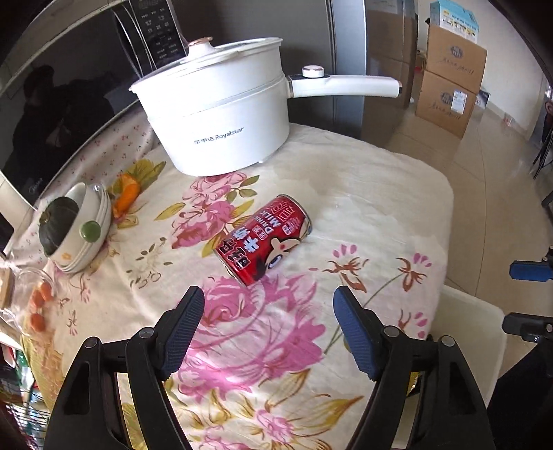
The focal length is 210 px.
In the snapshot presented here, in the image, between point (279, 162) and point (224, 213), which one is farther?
point (279, 162)

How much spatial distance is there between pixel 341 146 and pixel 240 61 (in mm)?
204

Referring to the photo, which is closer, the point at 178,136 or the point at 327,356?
the point at 327,356

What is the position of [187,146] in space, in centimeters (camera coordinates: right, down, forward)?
(-11.0, -11.6, 25.1)

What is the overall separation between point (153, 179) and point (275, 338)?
0.333 metres

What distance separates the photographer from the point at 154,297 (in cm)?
21.2

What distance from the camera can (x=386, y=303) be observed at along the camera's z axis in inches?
6.73

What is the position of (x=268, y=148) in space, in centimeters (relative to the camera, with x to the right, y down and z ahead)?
(-0.3, -12.2, 28.8)

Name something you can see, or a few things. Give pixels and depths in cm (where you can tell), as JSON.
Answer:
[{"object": "microwave", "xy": [51, 104]}, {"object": "floral tablecloth", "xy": [363, 194], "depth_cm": 24.7}, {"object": "green squash", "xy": [58, 222]}, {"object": "white electric pot", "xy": [221, 121], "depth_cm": 22.2}, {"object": "red milk-drink can", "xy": [264, 238], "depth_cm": 17.9}]

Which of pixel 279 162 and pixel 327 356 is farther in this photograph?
pixel 279 162

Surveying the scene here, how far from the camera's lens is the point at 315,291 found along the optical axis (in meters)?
0.192

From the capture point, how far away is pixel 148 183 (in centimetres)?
33.3

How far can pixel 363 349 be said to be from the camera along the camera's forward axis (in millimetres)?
69

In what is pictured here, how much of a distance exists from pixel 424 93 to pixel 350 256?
1194 mm

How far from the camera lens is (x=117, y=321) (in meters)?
0.203

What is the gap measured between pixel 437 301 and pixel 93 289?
0.444 meters

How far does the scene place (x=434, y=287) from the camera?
0.545 ft

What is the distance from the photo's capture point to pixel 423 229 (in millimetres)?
204
